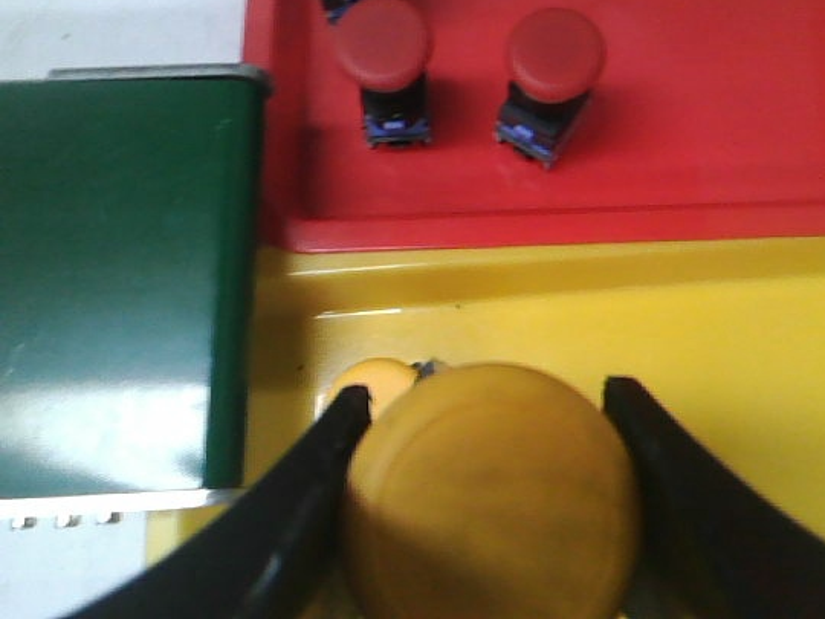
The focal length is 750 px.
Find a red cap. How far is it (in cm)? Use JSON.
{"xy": [555, 54], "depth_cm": 28.6}
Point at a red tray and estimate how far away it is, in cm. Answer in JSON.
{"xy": [786, 90], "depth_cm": 36.7}
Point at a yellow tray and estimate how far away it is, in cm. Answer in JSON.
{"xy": [816, 359], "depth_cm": 33.4}
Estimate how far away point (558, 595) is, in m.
0.082
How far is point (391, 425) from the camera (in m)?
0.091
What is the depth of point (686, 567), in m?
0.078
